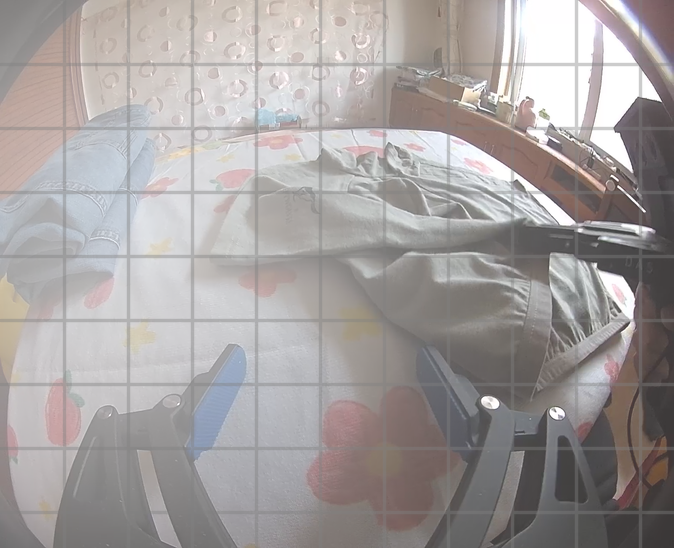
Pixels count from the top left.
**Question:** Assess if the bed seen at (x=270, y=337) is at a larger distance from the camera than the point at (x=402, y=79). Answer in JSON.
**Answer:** {"value": false}

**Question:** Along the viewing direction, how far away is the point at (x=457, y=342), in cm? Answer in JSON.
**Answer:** {"value_cm": 12}

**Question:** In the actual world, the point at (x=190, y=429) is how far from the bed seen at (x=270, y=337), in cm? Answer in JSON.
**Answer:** {"value_cm": 7}

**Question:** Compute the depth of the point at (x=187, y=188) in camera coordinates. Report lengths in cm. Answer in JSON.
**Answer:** {"value_cm": 25}

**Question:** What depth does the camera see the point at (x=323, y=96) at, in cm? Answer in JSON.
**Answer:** {"value_cm": 168}

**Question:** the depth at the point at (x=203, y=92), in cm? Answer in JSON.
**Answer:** {"value_cm": 136}

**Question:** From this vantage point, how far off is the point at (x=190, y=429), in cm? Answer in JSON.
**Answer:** {"value_cm": 6}

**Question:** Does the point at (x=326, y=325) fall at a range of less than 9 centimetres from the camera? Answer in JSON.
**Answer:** {"value": false}

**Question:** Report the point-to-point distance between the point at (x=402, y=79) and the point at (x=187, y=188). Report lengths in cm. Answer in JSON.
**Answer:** {"value_cm": 228}

